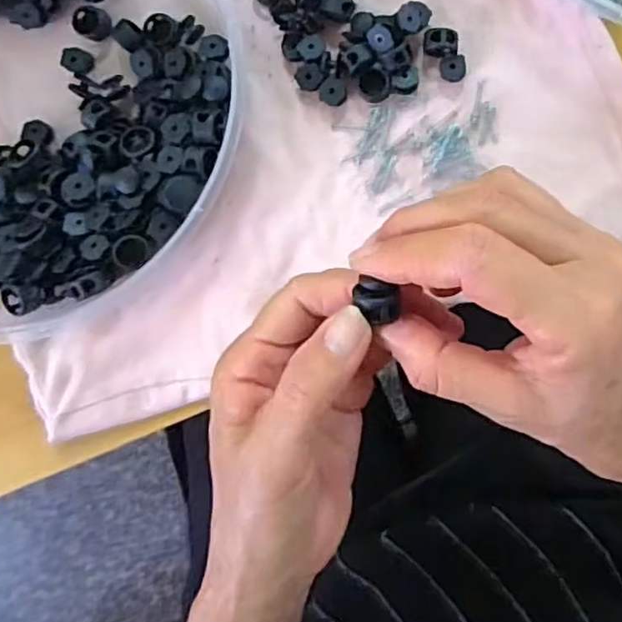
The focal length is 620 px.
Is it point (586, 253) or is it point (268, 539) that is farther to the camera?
point (268, 539)

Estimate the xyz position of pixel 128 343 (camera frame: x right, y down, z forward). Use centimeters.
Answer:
(-8.7, 1.1, 33.8)

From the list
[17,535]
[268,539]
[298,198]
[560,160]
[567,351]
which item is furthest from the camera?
[17,535]

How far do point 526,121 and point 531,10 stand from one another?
0.06 m

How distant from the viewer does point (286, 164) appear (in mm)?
315

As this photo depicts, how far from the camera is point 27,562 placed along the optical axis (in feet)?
3.15

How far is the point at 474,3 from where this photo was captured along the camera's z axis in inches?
11.21

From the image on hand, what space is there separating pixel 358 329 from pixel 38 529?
855mm

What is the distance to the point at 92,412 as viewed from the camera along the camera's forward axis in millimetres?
347

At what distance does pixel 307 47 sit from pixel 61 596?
86.9 cm

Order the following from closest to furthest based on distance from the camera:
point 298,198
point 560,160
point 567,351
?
point 567,351, point 560,160, point 298,198

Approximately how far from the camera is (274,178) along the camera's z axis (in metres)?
0.32

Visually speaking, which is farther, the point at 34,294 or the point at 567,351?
the point at 34,294

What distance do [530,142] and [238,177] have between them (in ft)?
0.49

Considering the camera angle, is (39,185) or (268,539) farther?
(39,185)

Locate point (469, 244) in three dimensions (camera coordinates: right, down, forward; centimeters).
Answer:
(4.9, -2.1, 18.4)

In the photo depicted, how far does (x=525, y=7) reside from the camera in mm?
279

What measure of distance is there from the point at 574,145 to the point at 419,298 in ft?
0.42

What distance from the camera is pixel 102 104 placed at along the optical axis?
0.32 m

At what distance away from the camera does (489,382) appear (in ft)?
0.68

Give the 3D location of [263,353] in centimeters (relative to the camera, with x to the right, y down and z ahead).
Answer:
(-1.6, 1.3, 24.6)

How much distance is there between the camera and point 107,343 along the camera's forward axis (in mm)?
339

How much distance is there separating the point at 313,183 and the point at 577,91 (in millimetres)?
141
